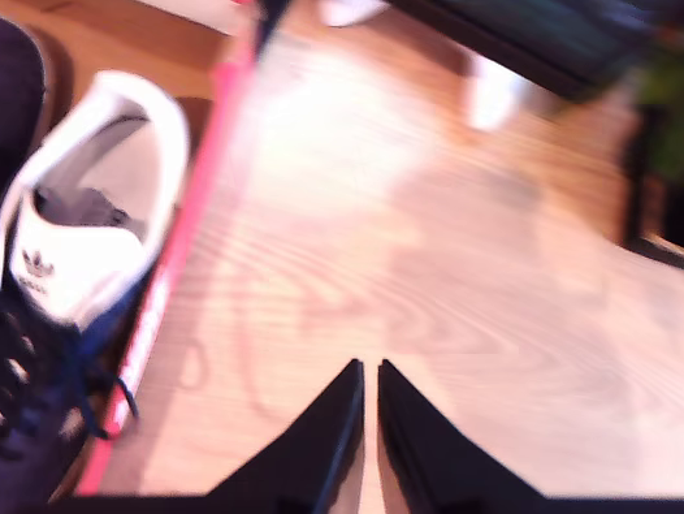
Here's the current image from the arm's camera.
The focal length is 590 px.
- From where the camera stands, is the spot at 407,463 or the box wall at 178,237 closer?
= spot at 407,463
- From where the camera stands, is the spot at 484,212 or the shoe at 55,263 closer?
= shoe at 55,263
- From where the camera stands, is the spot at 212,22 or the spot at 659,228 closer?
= spot at 212,22
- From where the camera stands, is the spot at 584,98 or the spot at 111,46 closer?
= spot at 584,98
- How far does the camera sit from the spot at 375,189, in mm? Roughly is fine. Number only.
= 423
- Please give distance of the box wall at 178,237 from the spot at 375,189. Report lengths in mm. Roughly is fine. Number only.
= 152
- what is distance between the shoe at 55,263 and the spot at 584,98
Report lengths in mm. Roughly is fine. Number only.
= 289
